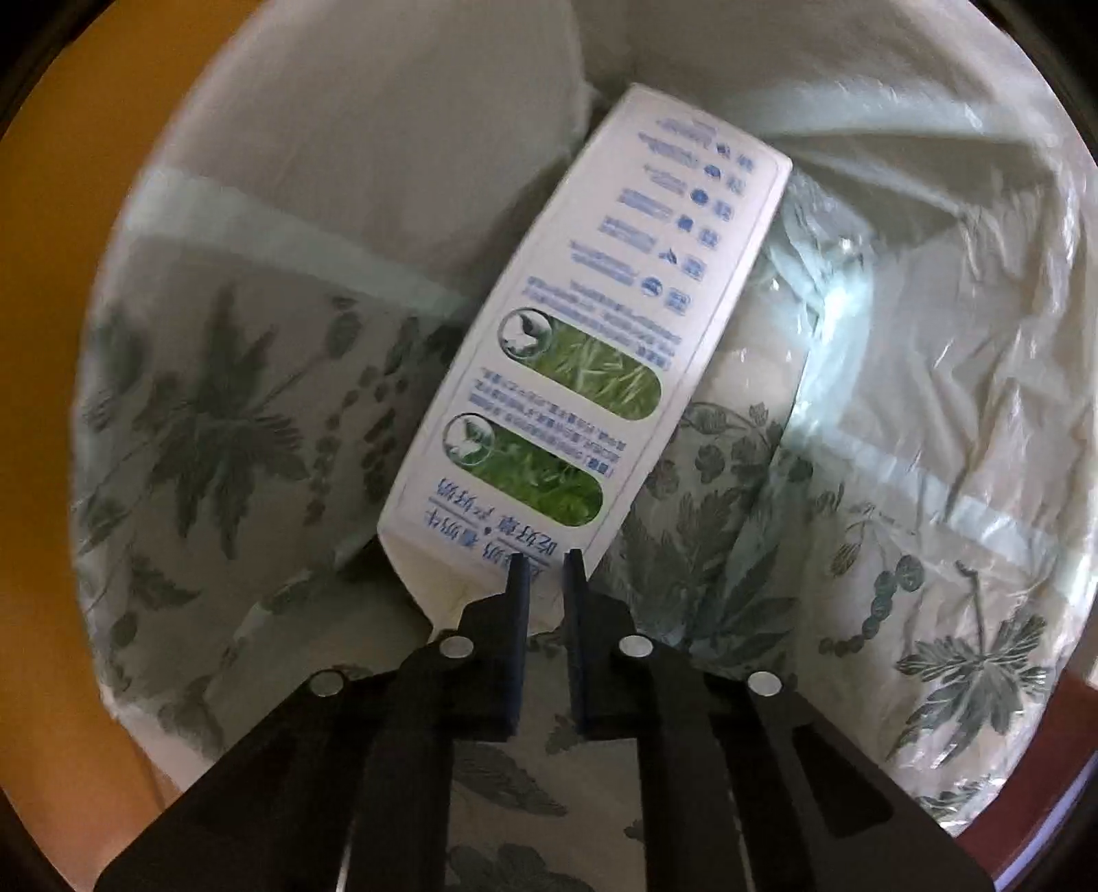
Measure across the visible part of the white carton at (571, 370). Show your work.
Physical span ~ 6.0 cm
Opposite edges: (476, 319), (675, 427)
Span in the image = sqrt((675 - 476)**2 + (427 - 319)**2) = 226 px
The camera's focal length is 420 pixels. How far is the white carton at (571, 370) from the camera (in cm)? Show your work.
Depth = focal length * physical span / span in the image = 420 * 6.0 / 226 = 11.2 cm
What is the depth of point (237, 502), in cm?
9.3
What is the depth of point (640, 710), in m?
0.06
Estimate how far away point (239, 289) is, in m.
0.06
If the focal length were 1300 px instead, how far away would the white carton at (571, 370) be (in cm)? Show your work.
Depth = focal length * physical span / span in the image = 1300 * 6.0 / 226 = 34.5 cm
